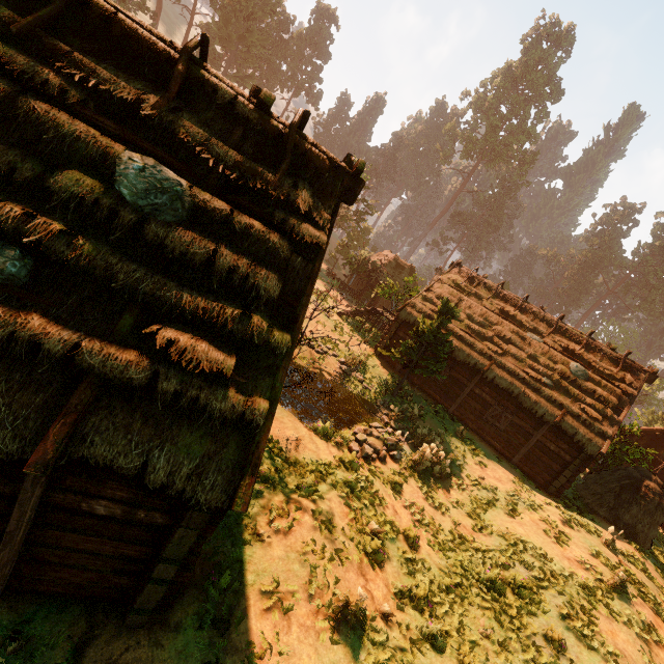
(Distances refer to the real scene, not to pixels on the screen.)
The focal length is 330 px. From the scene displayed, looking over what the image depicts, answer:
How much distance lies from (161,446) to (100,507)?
1631 millimetres

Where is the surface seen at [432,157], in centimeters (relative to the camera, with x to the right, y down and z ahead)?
(2188, -3821, 7256)

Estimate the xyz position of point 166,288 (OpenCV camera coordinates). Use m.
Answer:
(-2.18, -0.57, 4.38)

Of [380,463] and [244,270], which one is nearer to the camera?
[244,270]

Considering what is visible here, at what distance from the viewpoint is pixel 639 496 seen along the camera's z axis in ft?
51.2

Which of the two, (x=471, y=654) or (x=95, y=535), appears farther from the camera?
(x=471, y=654)

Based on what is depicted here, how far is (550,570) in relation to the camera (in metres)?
10.2

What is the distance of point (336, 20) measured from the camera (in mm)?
57719

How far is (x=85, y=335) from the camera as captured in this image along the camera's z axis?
3797 mm

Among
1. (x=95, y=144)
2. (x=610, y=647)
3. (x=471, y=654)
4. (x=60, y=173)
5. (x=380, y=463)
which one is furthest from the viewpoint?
(x=380, y=463)

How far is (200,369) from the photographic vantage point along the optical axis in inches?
171

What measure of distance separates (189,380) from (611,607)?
1313cm

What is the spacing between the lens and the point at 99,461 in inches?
147

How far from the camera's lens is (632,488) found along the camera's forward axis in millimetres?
15797

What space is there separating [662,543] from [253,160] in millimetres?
29526

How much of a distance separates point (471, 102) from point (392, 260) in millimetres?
49175

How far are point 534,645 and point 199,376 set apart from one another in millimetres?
9889

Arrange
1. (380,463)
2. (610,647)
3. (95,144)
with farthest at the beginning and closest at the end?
(380,463)
(610,647)
(95,144)

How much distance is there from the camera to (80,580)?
4.97m

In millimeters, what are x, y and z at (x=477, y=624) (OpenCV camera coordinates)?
(3502, 7017, 7977)

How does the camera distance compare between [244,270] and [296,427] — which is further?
[296,427]

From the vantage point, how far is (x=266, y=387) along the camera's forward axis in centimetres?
474

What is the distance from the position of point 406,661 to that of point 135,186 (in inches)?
370
